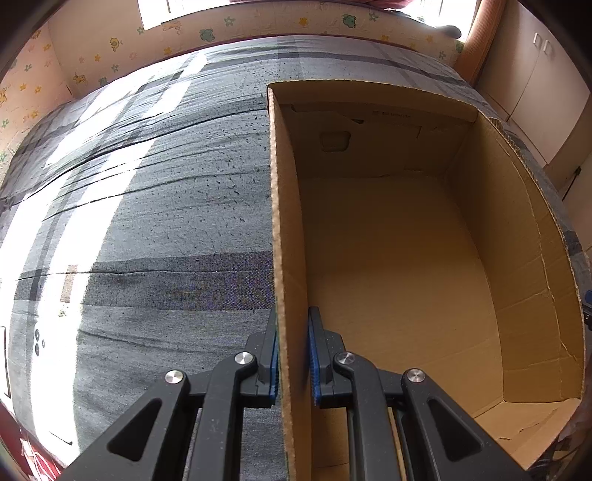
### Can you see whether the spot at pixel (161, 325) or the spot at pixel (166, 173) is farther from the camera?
the spot at pixel (166, 173)

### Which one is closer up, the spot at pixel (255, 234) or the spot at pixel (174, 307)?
the spot at pixel (174, 307)

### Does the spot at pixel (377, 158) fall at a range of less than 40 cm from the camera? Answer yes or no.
yes

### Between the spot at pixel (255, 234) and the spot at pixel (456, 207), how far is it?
about 23.5 cm

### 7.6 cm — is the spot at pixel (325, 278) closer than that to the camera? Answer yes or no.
no

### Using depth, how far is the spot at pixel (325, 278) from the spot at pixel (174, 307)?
about 13.7 cm

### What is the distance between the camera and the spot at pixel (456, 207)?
about 21.7 cm

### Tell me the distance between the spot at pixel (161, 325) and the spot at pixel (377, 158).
about 26.8 cm

